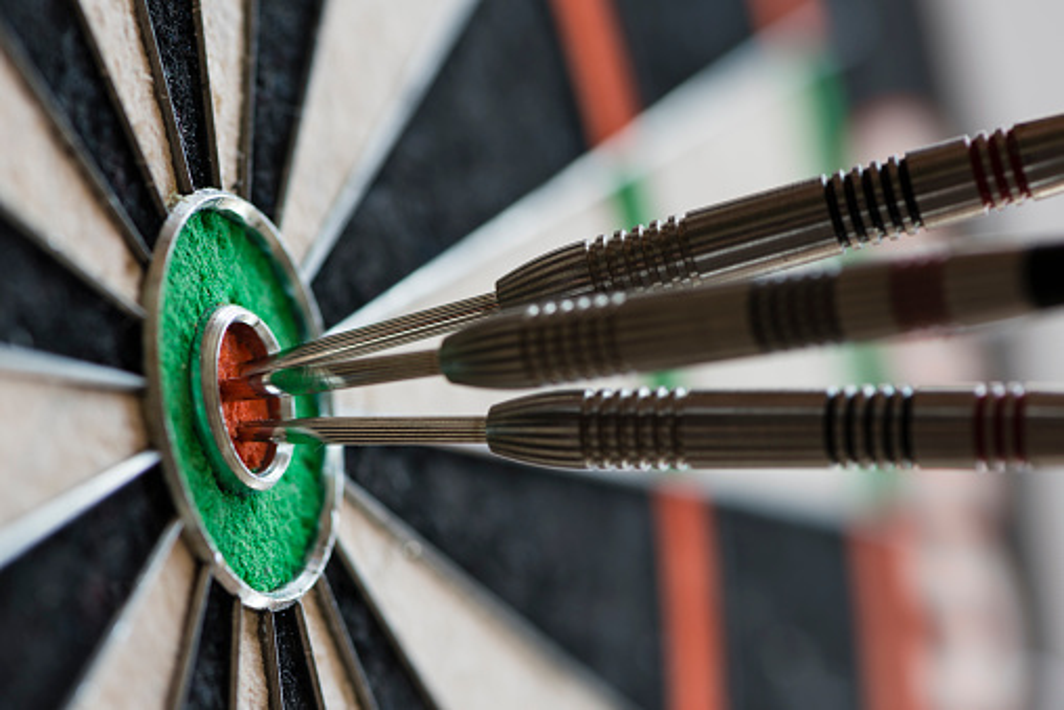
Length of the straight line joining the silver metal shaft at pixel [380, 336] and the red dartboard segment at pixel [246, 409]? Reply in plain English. The Euclidean distance from the silver metal shaft at pixel [380, 336] to the red dartboard segment at pixel [246, 409] measures 1.3 centimetres.
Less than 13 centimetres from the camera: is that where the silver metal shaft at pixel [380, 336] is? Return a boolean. false
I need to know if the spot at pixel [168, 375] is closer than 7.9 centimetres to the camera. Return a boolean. false
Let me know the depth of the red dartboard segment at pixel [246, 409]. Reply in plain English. The red dartboard segment at pixel [246, 409] sits 16.5 centimetres from the camera.
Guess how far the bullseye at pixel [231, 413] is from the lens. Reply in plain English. The bullseye at pixel [231, 413] has a depth from the camera of 16.2 centimetres.
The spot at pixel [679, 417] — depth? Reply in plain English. The spot at pixel [679, 417] is at a depth of 14.5 centimetres.
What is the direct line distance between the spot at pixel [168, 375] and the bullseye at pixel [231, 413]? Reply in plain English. The Euclidean distance from the spot at pixel [168, 375] to the bullseye at pixel [231, 413] measures 0.8 centimetres.
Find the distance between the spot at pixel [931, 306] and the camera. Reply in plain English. Seen from the camera, the spot at pixel [931, 306] lies at a depth of 13.3 centimetres.
